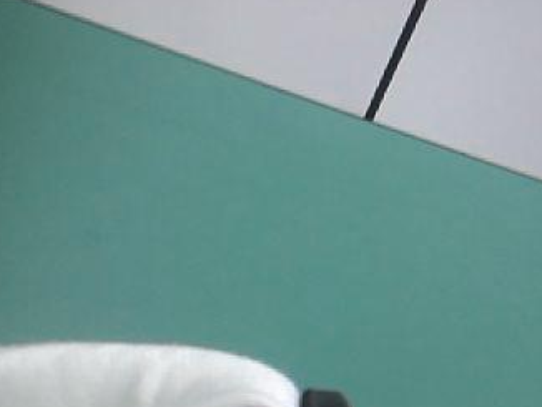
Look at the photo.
**Question:** How far away does the spot at (64, 17) sit from the point where this was shot? Measure in m. Tell me briefly.
**Answer:** 0.511 meters.

**Question:** How far into the scene is the spot at (366, 258), counting from the camera? Measure in m. Tell me briefly.
**Answer:** 0.487 meters or so.

**Question:** How far into the scene is the spot at (268, 90), counting from the camera? Measure in m. Tell me briefly.
**Answer:** Close to 0.535 meters.

**Question:** the depth at the spot at (155, 130)? Measure in m. Tell me briefly.
**Answer:** Looks like 0.488 meters.

**Question:** distance camera the spot at (122, 241)
Measure in m. Tell me briefly.
**Answer:** 0.439 meters, roughly.

**Question:** Give the depth of the spot at (394, 381) relative to the camera. Measure in m. Tell me briefly.
**Answer:** About 0.447 meters.

**Question:** how far away is the spot at (49, 85) from the camera in this shot
Measure in m. Tell me briefly.
**Answer:** Approximately 0.480 meters.

